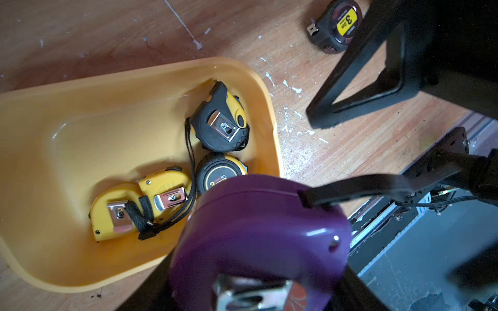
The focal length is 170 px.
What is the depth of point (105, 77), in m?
0.139
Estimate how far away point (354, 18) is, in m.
0.229
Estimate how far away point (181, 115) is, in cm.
21.9
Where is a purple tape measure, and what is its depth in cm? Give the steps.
Pixel: (258, 228)
Edges: (178, 242), (350, 242)
Apparent span = 350 - 178 = 172 px
Real span ≈ 5.9 cm
Distance from the camera = focal length * real span / apparent span = 170 * 5.9 / 172 = 5.8 cm
